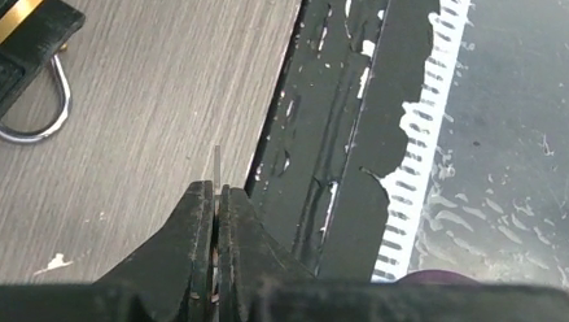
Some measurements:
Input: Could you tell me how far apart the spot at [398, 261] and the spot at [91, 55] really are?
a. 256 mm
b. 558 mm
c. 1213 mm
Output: a.
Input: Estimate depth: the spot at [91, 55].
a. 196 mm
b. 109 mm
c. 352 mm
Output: c.
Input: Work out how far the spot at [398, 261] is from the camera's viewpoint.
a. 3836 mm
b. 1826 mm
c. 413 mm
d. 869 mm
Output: c.
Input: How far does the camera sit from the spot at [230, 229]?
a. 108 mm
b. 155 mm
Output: a.
